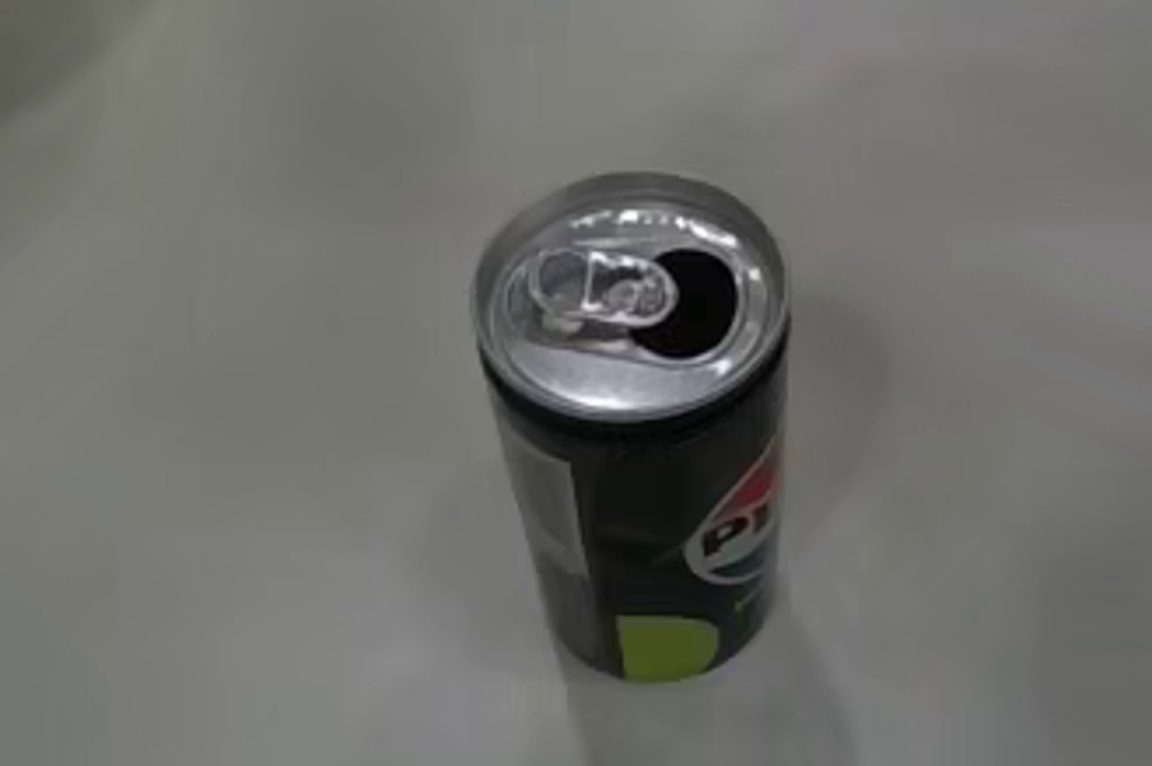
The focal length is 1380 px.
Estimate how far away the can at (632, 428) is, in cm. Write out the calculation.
Physical size ≈ 4.7 cm
Endpoints: (510, 459), (782, 391)
Size in pixels = √((782 − 510)² + (459 − 391)²) = 280 px
Distance from the camera = focal length × physical size ÷ size in pixels = 1380 × 4.7 ÷ 280 = 23.2 cm
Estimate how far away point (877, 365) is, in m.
0.333
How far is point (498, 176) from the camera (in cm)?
38.6
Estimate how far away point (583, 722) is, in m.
0.293
